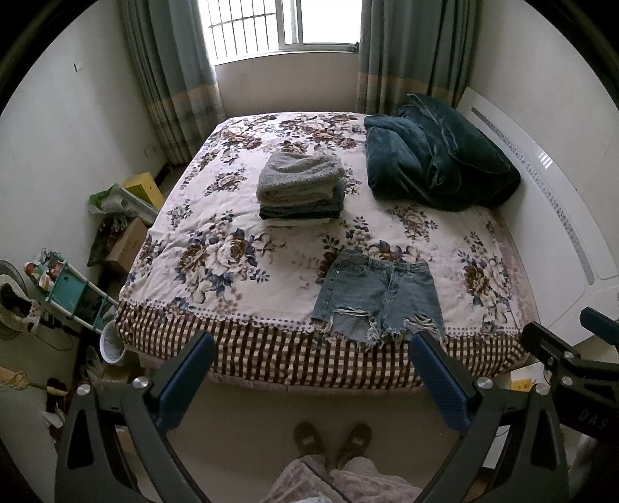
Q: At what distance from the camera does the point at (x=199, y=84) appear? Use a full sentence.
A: Seen from the camera, the point at (x=199, y=84) lies at a depth of 144.2 cm.
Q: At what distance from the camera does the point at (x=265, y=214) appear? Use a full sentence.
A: Seen from the camera, the point at (x=265, y=214) lies at a depth of 90.4 cm.
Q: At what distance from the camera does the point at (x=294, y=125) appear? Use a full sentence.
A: Seen from the camera, the point at (x=294, y=125) lies at a depth of 143.5 cm.
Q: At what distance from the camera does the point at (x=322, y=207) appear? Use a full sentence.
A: Seen from the camera, the point at (x=322, y=207) lies at a depth of 85.6 cm.
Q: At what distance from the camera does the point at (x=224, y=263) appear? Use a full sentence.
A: Seen from the camera, the point at (x=224, y=263) lies at a depth of 86.1 cm.
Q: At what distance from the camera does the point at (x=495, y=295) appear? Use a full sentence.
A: Seen from the camera, the point at (x=495, y=295) lies at a depth of 75.6 cm.
